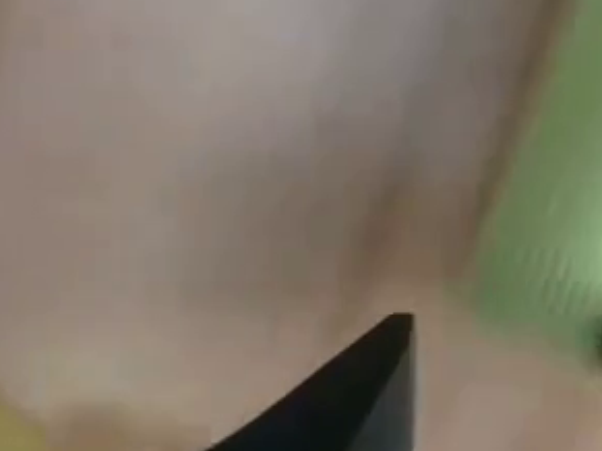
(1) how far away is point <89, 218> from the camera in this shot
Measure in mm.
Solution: 125 millimeters
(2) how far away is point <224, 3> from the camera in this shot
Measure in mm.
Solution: 125 millimeters
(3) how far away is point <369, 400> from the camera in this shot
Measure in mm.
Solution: 74 millimeters
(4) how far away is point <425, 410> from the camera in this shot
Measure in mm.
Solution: 122 millimeters
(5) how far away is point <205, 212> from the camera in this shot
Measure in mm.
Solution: 124 millimeters
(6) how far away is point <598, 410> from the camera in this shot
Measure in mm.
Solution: 121 millimeters
